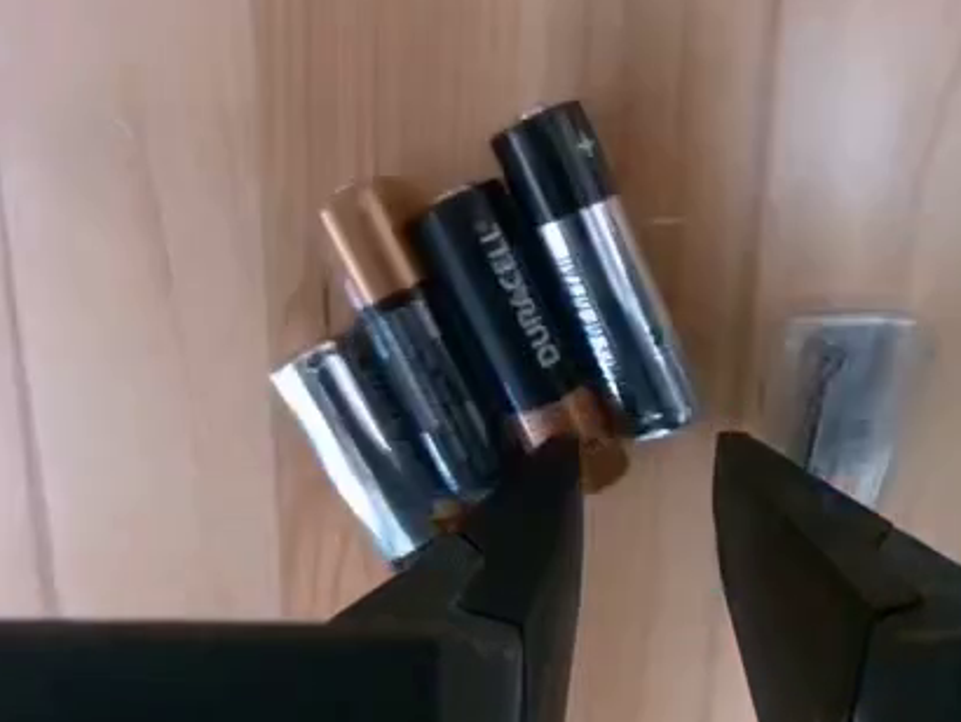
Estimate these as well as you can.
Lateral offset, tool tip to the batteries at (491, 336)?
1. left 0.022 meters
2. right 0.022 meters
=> 1
